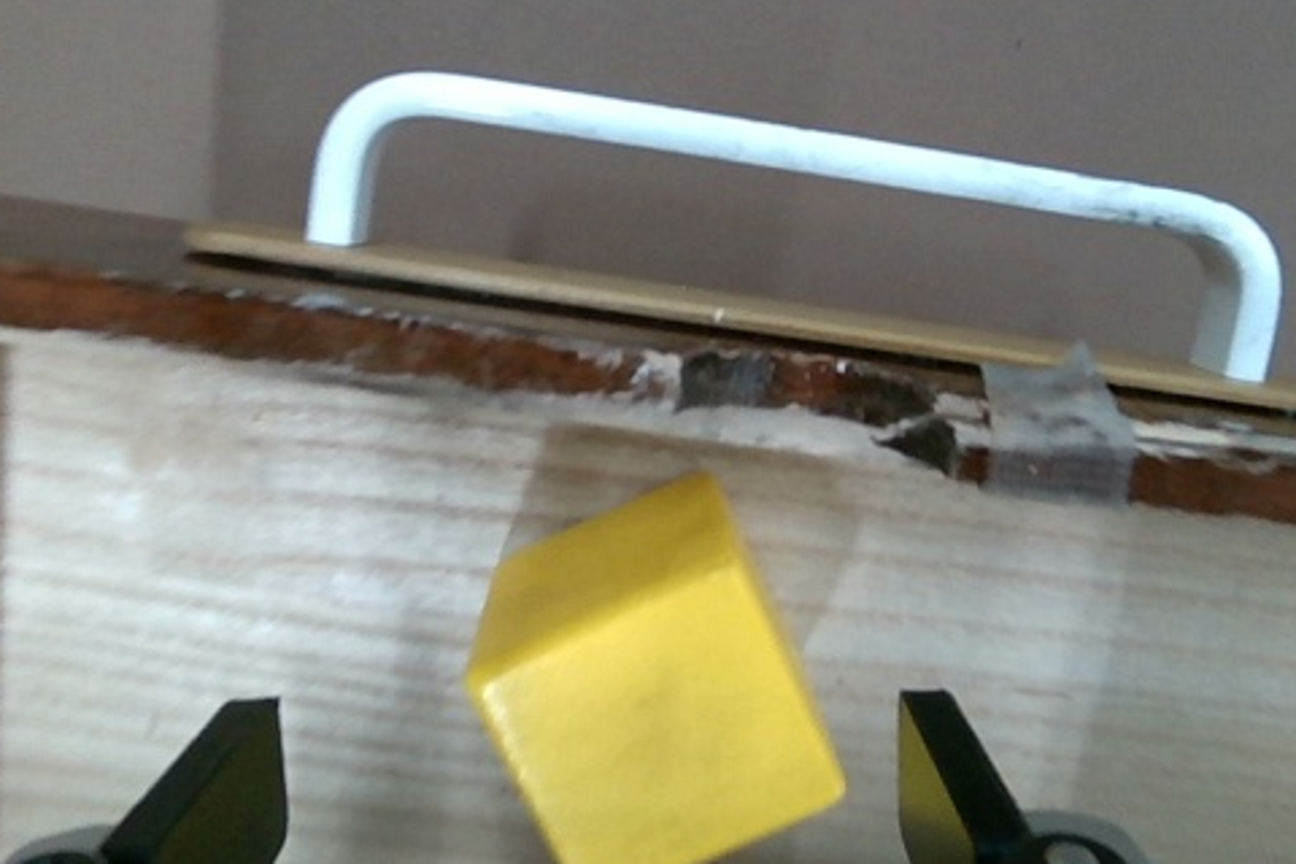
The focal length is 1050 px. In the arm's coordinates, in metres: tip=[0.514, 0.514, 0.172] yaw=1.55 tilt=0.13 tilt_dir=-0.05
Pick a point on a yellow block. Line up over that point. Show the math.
Yellow block: at (649, 689)
Going straight down, the gripper lands at: (592, 705)
Gap right in the picture ≈ 0.010 m
Gap up in the picture ≈ 0.003 m
Picture right, in the arm's axes = (cos(yaw), sin(yaw)) = (cos(1.55), sin(1.55)) = (0.021, 1.000)
Picture up, in the arm's axes = (-sin(yaw), cos(yaw)) = (-1.000, 0.021)
Move = gap right × picture right + gap up × picture up = 0.010 × (0.021, 1.000) + 0.003 × (-1.000, 0.021) = (-0.003, 0.010) m
New position = tip + move = (0.514, 0.514) + (-0.003, 0.010) = (0.511, 0.524) m
Distance to move = √((-0.003)² + 0.010²) = 0.010 m
Lined up already (within 0.02 m)? 0.010 < 0.02, so yes
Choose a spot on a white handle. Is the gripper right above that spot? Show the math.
White handle: at (797, 152)
Going straight down, the gripper lands at: (592, 705)
Gap right in the picture ≈ 0.035 m
Gap up in the picture ≈ 0.085 m
Picture right, in the arm's axes = (cos(yaw), sin(yaw)) = (cos(1.55), sin(1.55)) = (0.021, 1.000)
Picture up, in the arm's axes = (-sin(yaw), cos(yaw)) = (-1.000, 0.021)
Move = gap right × picture right + gap up × picture up = 0.035 × (0.021, 1.000) + 0.085 × (-1.000, 0.021) = (-0.084, 0.037) m
New position = tip + move = (0.514, 0.514) + (-0.084, 0.037) = (0.430, 0.551) m
Distance to move = √((-0.084)² + 0.037²) = 0.092 m
Lined up (within 0.02 m)? 0.092 ≥ 0.02, so no
